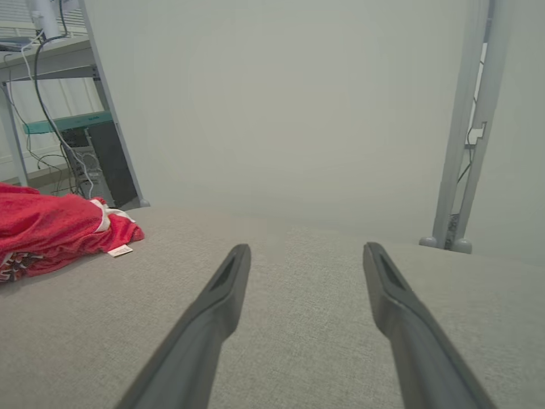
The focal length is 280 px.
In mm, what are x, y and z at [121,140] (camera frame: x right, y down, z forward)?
(-478, -202, 962)

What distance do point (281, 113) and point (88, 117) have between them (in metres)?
1.13

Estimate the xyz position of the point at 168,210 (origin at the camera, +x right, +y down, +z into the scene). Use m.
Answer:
(-0.213, 0.014, 0.602)

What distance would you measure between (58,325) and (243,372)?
20.9 centimetres

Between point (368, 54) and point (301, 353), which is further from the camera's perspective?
point (368, 54)

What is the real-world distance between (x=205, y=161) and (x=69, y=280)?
528mm

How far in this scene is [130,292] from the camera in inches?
12.73

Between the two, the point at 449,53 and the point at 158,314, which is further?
the point at 449,53

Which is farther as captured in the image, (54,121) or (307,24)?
(54,121)

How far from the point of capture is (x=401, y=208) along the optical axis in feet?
2.04

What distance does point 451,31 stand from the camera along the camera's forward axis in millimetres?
475

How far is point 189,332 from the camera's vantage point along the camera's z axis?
0.07 meters

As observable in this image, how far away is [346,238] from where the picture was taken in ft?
1.34

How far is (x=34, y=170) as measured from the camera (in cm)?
188.5

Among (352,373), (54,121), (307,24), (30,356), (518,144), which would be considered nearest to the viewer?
(352,373)

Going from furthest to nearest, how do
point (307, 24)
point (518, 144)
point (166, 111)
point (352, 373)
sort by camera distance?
point (166, 111)
point (307, 24)
point (518, 144)
point (352, 373)

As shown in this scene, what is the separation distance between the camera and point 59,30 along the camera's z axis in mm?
985

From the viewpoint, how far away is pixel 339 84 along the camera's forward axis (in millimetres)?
598

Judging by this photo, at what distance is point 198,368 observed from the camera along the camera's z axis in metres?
0.06

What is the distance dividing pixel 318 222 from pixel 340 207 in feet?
0.25

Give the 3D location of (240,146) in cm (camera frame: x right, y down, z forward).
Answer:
(-8.1, -15.1, 76.7)

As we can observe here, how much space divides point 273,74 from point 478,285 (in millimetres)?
581

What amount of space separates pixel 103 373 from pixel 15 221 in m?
0.24
